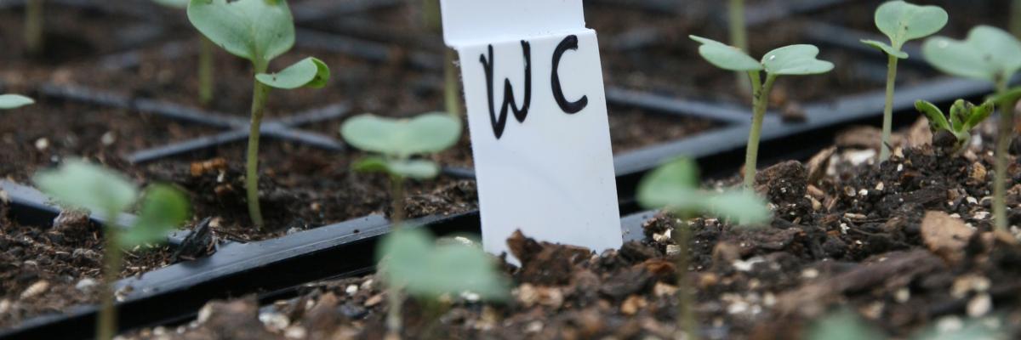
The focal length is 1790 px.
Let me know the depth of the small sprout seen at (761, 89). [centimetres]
26.3 cm

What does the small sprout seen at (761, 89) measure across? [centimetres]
1.9 cm

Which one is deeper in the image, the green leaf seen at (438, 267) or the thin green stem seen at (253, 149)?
the thin green stem

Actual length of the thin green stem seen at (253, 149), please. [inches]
1.0 in

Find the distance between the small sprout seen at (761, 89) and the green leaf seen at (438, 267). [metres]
0.074 m

